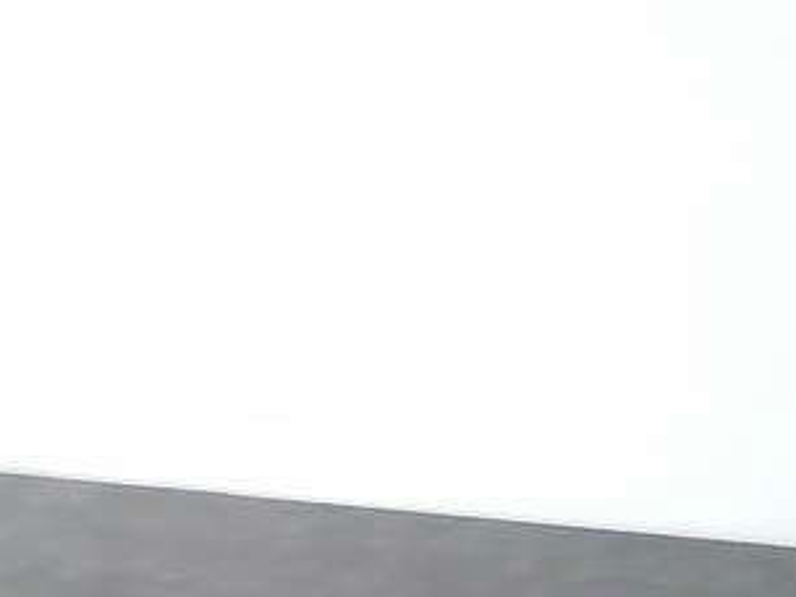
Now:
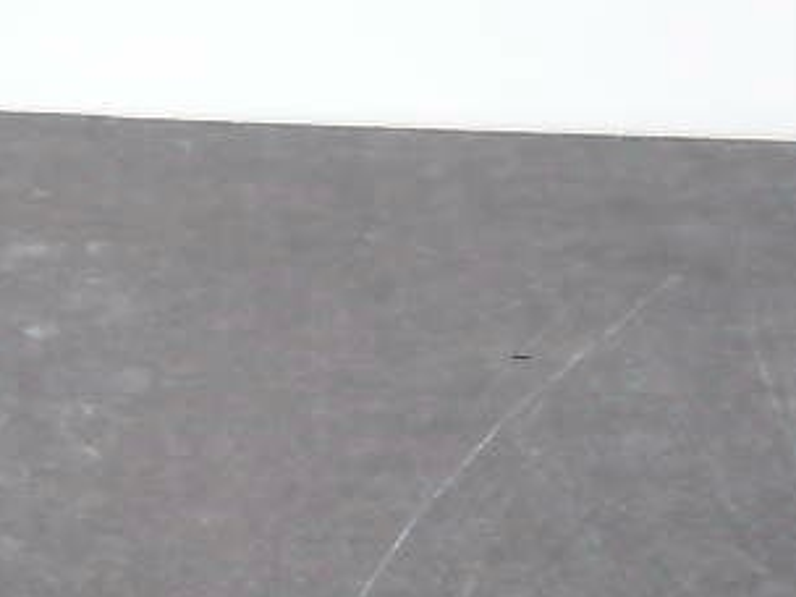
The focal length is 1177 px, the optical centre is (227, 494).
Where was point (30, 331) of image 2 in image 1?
out of view
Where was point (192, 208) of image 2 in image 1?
out of view
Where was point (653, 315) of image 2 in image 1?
out of view
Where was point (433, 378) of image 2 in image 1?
out of view
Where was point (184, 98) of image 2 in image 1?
[297, 483]
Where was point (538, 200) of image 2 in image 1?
out of view
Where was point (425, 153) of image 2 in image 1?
[510, 547]
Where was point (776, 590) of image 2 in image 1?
out of view
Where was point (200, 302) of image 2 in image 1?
out of view
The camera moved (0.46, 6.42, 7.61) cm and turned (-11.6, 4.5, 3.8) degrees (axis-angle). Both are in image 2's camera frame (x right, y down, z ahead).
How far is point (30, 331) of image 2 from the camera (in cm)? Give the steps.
Match in image 1: out of view, so can't triangulate
Depth by eye ≈ 45.5 cm
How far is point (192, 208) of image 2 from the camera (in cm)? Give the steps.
Match in image 1: out of view, so can't triangulate
Depth by eye ≈ 57.0 cm
